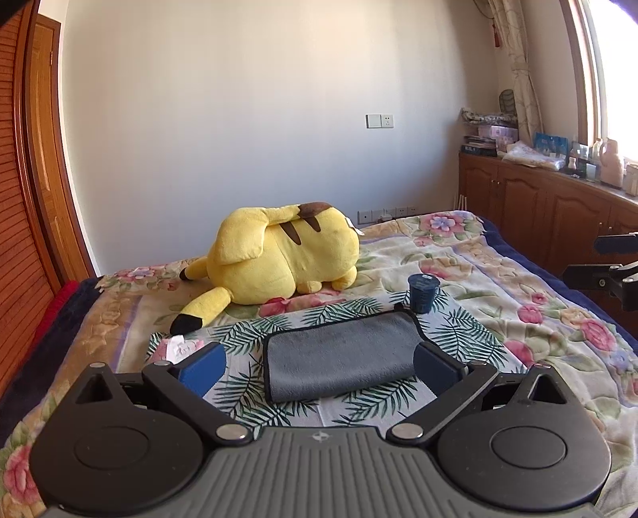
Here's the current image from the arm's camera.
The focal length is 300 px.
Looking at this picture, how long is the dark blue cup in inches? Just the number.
3.2
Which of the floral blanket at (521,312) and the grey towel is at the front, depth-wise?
grey towel
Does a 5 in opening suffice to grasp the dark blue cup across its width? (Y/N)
Y
